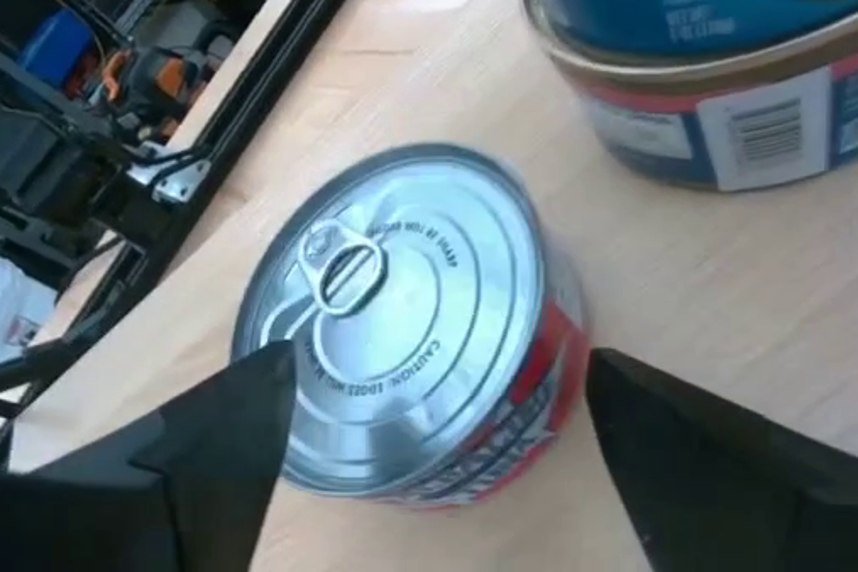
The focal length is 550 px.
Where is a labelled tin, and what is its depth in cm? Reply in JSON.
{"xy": [413, 285], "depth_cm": 11.4}
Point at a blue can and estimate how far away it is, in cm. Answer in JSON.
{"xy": [635, 7], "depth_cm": 8.7}
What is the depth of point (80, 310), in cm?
57.4
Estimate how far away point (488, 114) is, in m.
0.174
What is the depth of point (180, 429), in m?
0.067
